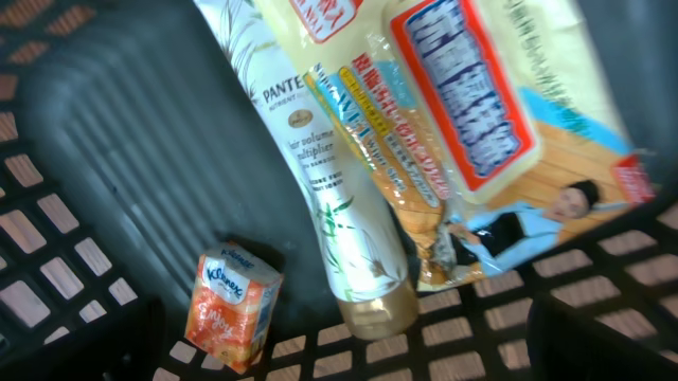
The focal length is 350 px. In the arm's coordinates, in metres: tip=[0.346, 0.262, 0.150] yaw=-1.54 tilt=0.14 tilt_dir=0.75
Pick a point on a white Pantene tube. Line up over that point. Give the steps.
White Pantene tube: pixel (361, 248)
Spot straight below the gripper: (353, 201)
Gap right in the picture: about 0.005 m
Gap up in the picture: about -0.024 m
Picture right, in the arm's axes = (cos(yaw), sin(yaw)) = (cos(-1.54), sin(-1.54)) = (0.031, -1.000)
Picture up, in the arm's axes = (-sin(yaw), cos(yaw)) = (1.000, 0.031)
Move = gap right * picture right + gap up * picture up = 0.005 * (0.031, -1.000) + (-0.024) * (1.000, 0.031) = (-0.024, -0.006) m
New position = tip + move = (0.346, 0.262) + (-0.024, -0.006) = (0.322, 0.256) m
Length of the move = sqrt((-0.024)^2 + (-0.006)^2) = 0.025 m
Lined up already (within 0.02 m)? 0.025 >= 0.02, so no
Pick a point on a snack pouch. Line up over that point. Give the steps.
Snack pouch: pixel (236, 287)
Spot straight below the gripper: (353, 201)
Gap right in the picture: about -0.072 m
Gap up in the picture: about -0.066 m
Picture right, in the arm's axes = (cos(yaw), sin(yaw)) = (cos(-1.54), sin(-1.54)) = (0.031, -1.000)
Picture up, in the arm's axes = (-sin(yaw), cos(yaw)) = (1.000, 0.031)
Move = gap right * picture right + gap up * picture up = -0.072 * (0.031, -1.000) + (-0.066) * (1.000, 0.031) = (-0.068, 0.070) m
New position = tip + move = (0.346, 0.262) + (-0.068, 0.070) = (0.278, 0.332) m
Length of the move = sqrt((-0.068)^2 + 0.070^2) = 0.098 m
Lined up already (within 0.02 m)? 0.098 >= 0.02, so no
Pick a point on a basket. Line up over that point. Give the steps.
Basket: pixel (146, 176)
Spot straight below the gripper: (353, 201)
Gap right in the picture: about -0.140 m
Gap up in the picture: about -0.006 m (as if seen from straight overhead; perspective puts the point's pixel above the landing spot)
Picture right, in the arm's axes = (cos(yaw), sin(yaw)) = (cos(-1.54), sin(-1.54)) = (0.031, -1.000)
Picture up, in the arm's axes = (-sin(yaw), cos(yaw)) = (1.000, 0.031)
Move = gap right * picture right + gap up * picture up = -0.140 * (0.031, -1.000) + (-0.006) * (1.000, 0.031) = (-0.010, 0.140) m
New position = tip + move = (0.346, 0.262) + (-0.010, 0.140) = (0.336, 0.402) m
Length of the move = sqrt((-0.010)^2 + 0.140^2) = 0.140 m
Lined up already (within 0.02 m)? 0.140 >= 0.02, so no
